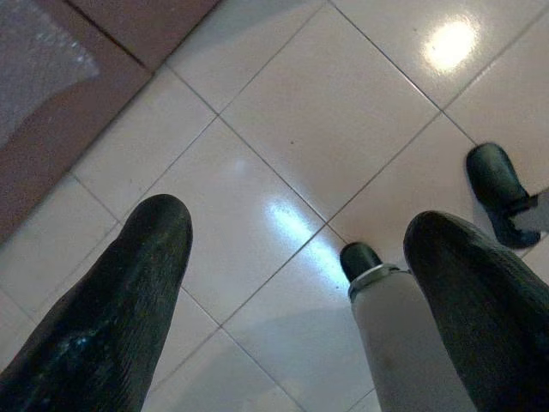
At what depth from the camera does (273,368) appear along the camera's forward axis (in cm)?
68.8

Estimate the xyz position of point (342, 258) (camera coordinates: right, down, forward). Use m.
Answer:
(0.122, 0.098, 0.647)

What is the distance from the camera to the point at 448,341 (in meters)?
0.08

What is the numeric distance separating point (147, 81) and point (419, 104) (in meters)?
0.51

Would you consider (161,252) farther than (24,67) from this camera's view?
No

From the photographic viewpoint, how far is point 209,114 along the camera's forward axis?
0.65 metres

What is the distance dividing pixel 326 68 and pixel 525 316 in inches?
24.48

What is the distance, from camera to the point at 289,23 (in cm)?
61.8

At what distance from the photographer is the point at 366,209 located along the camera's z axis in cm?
63.9

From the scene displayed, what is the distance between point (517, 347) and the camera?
61 millimetres

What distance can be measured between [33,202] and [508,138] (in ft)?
2.99

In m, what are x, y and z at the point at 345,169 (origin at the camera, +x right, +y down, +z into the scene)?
(0.125, -0.069, 0.635)

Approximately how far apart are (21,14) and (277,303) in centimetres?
56.7

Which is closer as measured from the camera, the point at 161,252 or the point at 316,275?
the point at 161,252

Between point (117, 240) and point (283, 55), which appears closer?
point (117, 240)

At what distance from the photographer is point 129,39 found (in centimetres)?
51.8

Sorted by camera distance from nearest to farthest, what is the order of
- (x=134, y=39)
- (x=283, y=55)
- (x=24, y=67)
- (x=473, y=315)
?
(x=473, y=315), (x=24, y=67), (x=134, y=39), (x=283, y=55)

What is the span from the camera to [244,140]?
2.136 feet

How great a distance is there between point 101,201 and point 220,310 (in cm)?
32.8

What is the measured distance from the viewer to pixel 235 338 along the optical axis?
69.1 centimetres

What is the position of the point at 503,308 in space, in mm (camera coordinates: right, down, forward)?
(42, 19, 64)

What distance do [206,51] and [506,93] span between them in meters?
0.54

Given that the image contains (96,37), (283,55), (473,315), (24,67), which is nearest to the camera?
(473,315)
